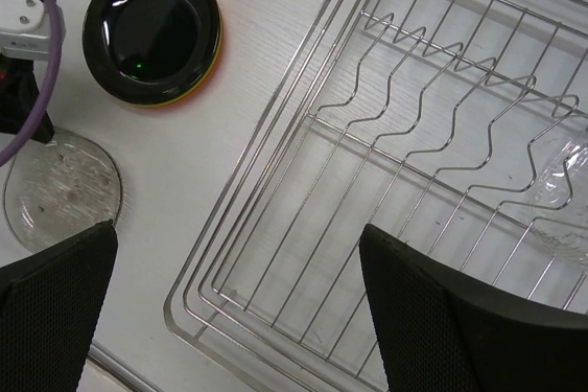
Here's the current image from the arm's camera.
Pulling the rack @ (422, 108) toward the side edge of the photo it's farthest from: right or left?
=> Left.
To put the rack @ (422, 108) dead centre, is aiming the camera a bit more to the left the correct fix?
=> No.
